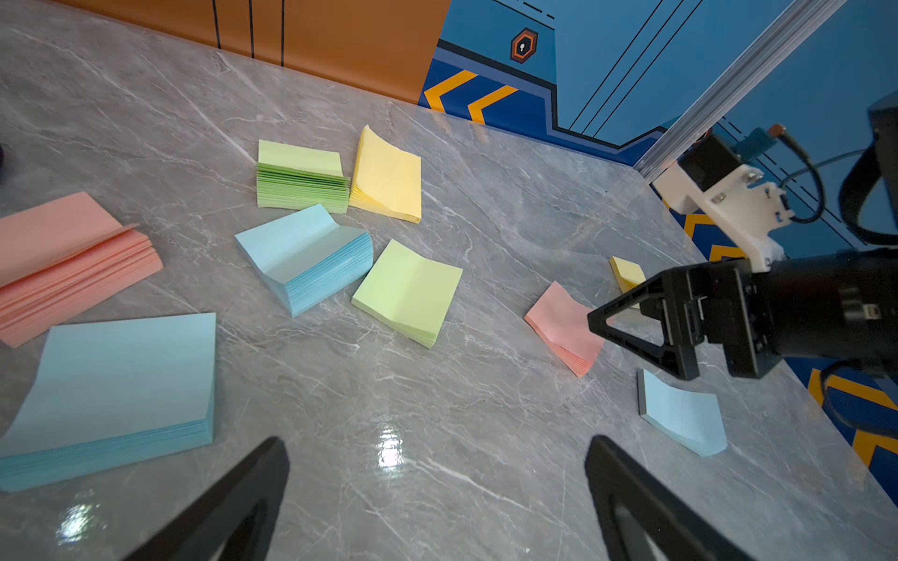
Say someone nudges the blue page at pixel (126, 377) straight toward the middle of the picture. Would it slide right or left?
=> right
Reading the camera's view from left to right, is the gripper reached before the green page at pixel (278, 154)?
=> no
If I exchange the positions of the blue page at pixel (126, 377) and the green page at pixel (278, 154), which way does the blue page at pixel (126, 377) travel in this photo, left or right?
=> right
